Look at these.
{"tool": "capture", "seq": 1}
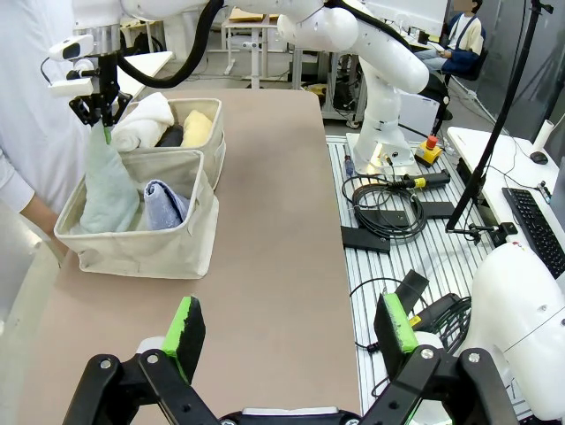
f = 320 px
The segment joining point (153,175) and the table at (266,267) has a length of 31 centimetres.
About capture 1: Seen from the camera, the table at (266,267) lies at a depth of 60 centimetres.
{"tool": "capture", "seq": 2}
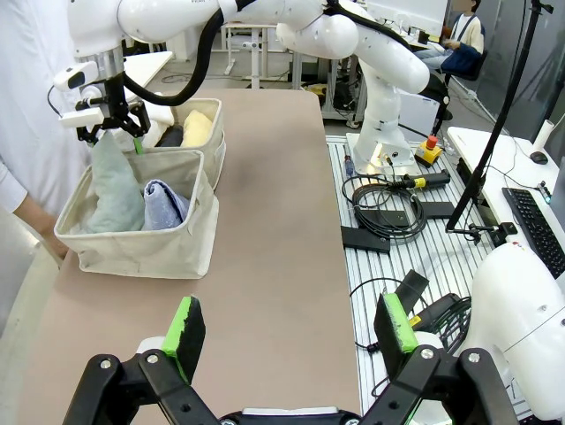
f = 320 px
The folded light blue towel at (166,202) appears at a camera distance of 47 centimetres.
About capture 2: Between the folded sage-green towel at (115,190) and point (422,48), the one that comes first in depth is the folded sage-green towel at (115,190).
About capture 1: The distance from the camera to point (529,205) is 84 centimetres.
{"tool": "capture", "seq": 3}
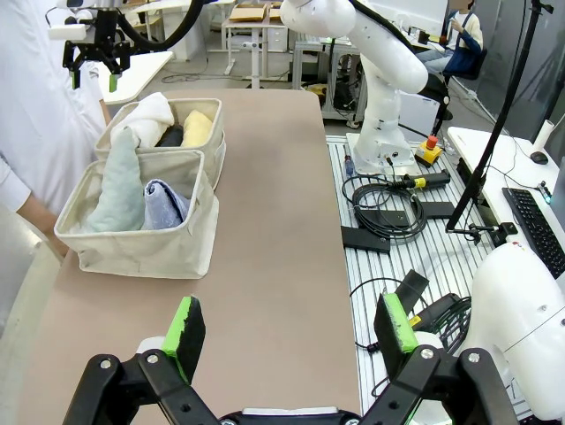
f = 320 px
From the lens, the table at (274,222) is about 68 centimetres away.
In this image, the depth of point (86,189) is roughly 62 centimetres.
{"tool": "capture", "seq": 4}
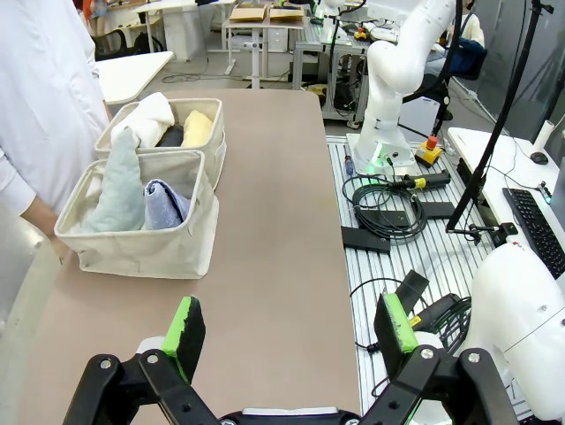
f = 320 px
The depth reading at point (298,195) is 74 centimetres.
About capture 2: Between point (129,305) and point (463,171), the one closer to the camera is point (129,305).
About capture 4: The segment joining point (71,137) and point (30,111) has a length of 14 centimetres.
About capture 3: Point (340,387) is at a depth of 45 centimetres.
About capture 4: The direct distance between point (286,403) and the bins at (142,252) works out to 34 centimetres.
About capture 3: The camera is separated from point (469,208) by 93 centimetres.
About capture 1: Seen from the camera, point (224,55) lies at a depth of 411 centimetres.
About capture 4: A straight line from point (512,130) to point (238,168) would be 312 centimetres long.
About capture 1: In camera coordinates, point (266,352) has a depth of 49 centimetres.
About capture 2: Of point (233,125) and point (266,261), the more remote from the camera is point (233,125).
